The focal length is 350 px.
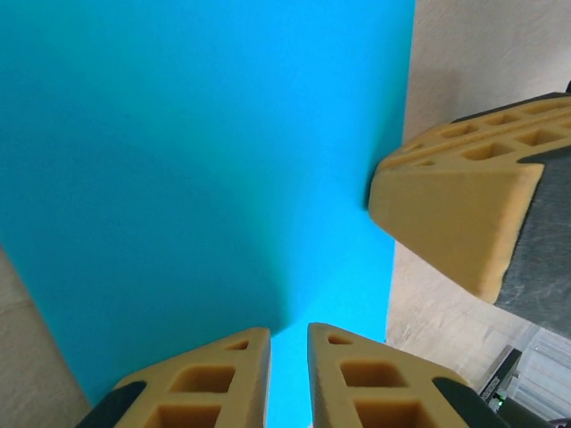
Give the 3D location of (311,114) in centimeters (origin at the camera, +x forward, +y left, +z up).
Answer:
(7.9, -0.7, 2.2)

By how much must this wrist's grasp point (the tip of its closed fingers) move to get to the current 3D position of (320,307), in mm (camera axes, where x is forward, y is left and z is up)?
(15, -11, 4)

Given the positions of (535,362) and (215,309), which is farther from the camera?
(535,362)

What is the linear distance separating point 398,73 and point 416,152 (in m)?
0.022

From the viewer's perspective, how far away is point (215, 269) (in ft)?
0.252

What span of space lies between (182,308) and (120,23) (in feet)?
0.175

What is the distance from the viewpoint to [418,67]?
3.91 inches

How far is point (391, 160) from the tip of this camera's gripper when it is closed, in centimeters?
5.8

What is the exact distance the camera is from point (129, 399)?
5.9cm

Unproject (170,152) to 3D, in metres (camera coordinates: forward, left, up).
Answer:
(0.061, 0.020, 0.011)

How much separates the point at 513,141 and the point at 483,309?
215mm

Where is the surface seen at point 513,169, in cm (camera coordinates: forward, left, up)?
(7.3, -4.9, 0.9)

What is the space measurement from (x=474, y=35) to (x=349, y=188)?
0.230 feet

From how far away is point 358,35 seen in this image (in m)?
0.080

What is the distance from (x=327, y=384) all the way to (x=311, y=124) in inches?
2.14

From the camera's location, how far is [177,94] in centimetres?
5.8

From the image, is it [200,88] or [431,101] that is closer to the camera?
[200,88]

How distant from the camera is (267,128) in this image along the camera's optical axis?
0.073 meters

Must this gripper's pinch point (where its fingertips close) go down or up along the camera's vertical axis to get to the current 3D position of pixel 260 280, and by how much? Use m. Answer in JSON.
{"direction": "up", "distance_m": 0.017}

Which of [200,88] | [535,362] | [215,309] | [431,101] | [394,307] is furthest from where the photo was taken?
[535,362]

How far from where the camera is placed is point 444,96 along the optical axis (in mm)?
115

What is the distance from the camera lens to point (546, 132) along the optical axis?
8.5 cm

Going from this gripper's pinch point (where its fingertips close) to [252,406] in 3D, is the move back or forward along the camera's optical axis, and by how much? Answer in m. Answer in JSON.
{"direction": "back", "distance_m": 0.033}

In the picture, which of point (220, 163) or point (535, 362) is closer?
point (220, 163)

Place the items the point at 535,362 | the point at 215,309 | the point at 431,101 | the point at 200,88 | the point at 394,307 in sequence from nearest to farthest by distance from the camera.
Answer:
the point at 200,88 → the point at 215,309 → the point at 431,101 → the point at 394,307 → the point at 535,362

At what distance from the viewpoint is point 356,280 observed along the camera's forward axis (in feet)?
0.385

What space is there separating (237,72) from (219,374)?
0.197 ft
